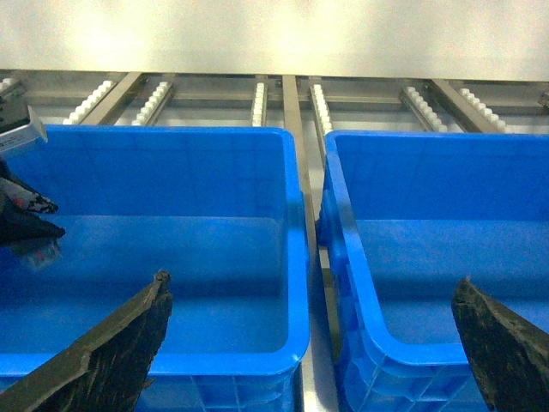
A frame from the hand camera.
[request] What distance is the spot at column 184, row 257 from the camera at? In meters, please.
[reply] 0.499 m
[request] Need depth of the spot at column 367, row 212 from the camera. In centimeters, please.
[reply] 55.3 cm
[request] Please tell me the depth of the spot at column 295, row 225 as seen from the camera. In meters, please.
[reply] 0.329 m
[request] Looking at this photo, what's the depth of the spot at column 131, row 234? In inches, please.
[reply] 20.7 in
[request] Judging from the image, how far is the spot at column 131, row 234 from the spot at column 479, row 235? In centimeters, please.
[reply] 54.8 cm
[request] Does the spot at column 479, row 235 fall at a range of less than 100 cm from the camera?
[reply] Yep
